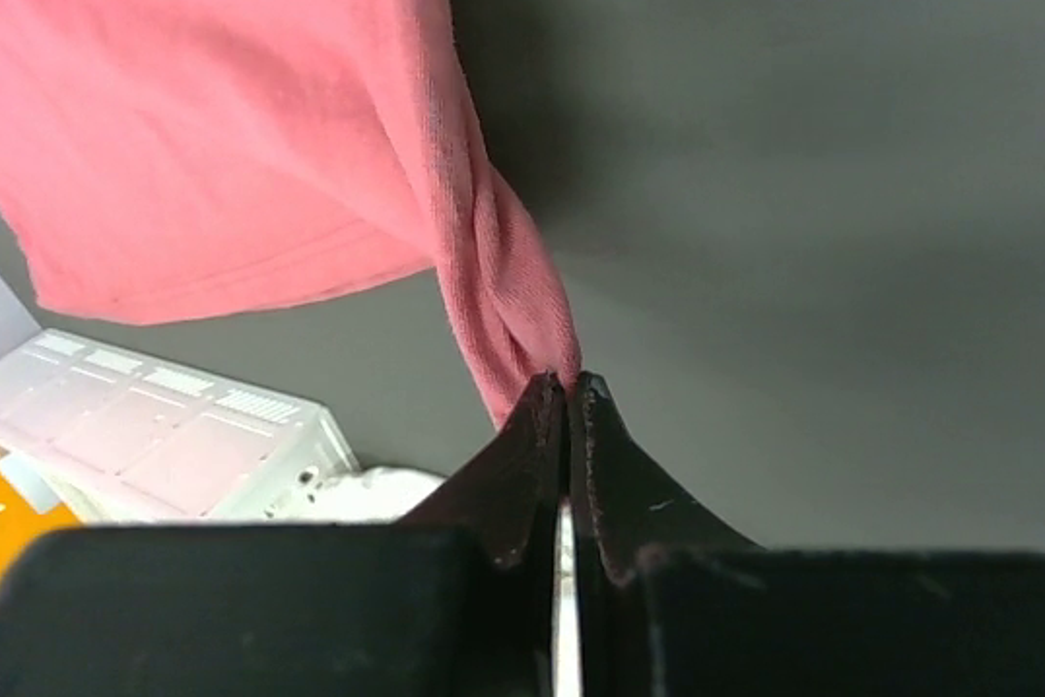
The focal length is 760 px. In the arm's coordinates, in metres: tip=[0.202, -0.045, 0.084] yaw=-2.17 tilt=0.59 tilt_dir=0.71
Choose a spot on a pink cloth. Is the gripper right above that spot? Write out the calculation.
Pink cloth: at (201, 88)
Spot straight below the gripper: (721, 218)
Error right in the image ≈ -0.181 m
Error up in the image ≈ -0.001 m
Image right, in the arm's axes = (cos(yaw), sin(yaw)) = (cos(-2.17), sin(-2.17)) = (-0.564, -0.826)
Image up, in the arm's axes = (-sin(yaw), cos(yaw)) = (0.826, -0.564)
Move = error right × image right + error up × image up = -0.181 × (-0.564, -0.826) + (-0.001) × (0.826, -0.564) = (0.101, 0.150) m
Target = tip + move = (0.202, -0.045) + (0.101, 0.150) = (0.303, 0.105) m
Distance to move = √(0.101² + 0.150²) = 0.181 m
Lined up (within 0.02 m)? 0.181 ≥ 0.02, so no
